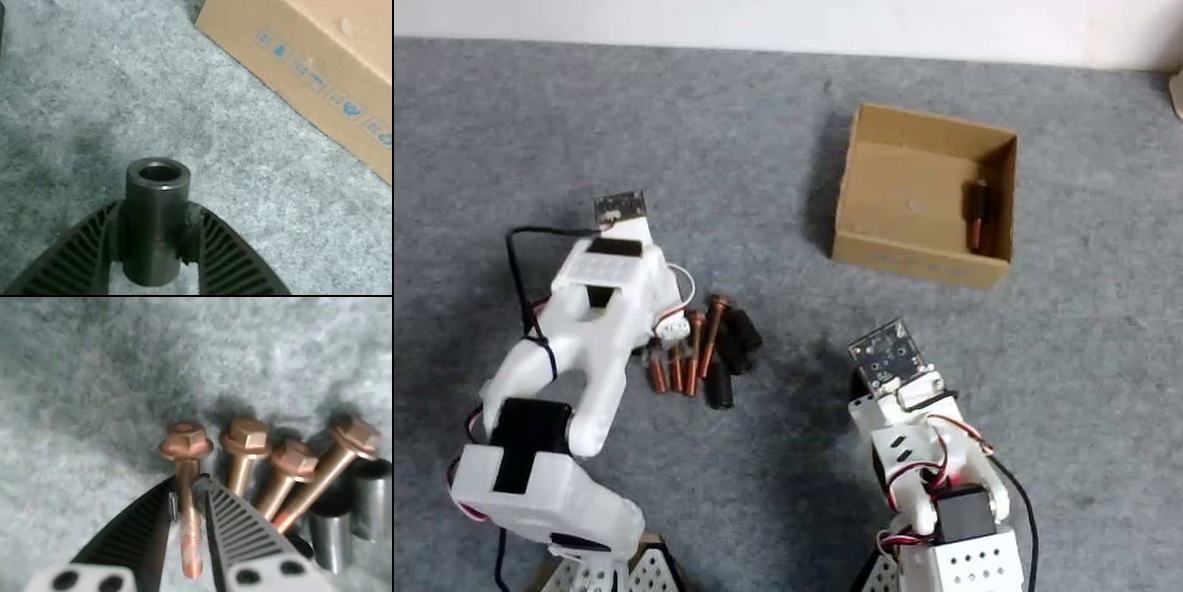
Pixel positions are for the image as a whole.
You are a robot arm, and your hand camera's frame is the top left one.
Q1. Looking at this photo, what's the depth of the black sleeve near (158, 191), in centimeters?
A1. approx. 11.0 centimeters

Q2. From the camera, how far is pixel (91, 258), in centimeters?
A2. approx. 9.8 centimeters

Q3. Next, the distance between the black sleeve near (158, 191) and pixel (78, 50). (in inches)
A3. approx. 4.3 inches

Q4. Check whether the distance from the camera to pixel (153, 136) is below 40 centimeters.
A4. yes

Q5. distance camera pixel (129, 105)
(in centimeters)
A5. approx. 18.3 centimeters

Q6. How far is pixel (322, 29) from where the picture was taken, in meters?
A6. approx. 0.171 meters

